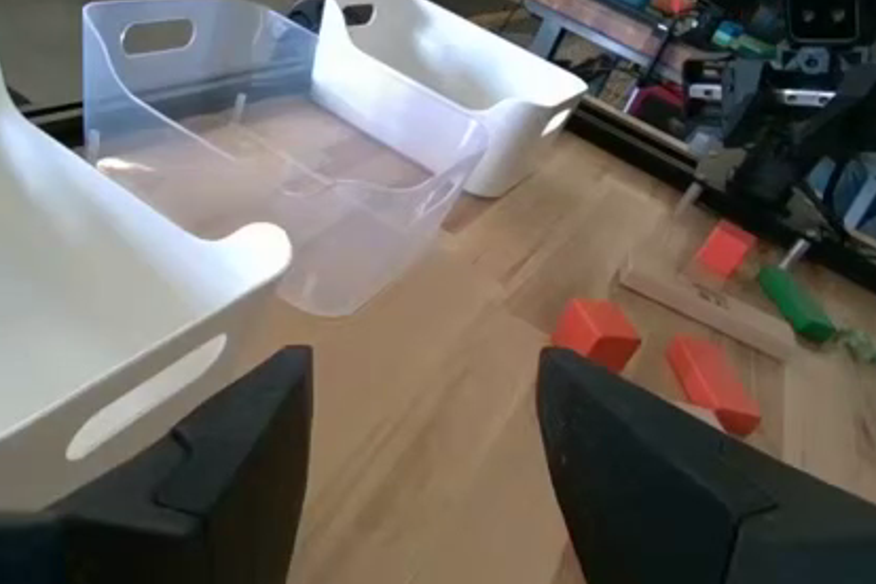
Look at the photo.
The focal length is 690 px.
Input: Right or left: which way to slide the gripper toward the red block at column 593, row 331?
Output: Right, judging by the image.
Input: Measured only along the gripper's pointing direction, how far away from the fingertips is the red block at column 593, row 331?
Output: Roughly 22 cm.
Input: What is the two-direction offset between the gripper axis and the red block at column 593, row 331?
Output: Go 10 cm to the right and 10 cm down.
